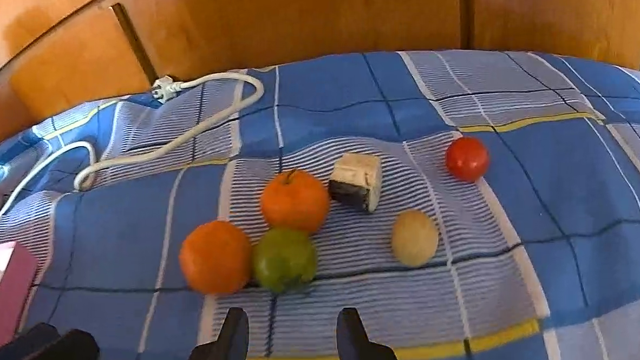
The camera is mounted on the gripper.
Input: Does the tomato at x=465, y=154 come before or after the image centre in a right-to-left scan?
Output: Before
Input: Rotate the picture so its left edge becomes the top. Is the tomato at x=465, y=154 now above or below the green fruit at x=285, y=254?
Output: Below
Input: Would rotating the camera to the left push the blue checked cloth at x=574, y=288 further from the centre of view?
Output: Yes
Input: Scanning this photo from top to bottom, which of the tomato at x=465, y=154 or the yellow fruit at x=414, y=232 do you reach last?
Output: The yellow fruit
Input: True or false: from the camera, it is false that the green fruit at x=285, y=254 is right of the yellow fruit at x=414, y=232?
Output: True
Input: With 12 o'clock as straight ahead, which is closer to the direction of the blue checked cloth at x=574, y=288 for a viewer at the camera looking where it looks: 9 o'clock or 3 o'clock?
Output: 3 o'clock
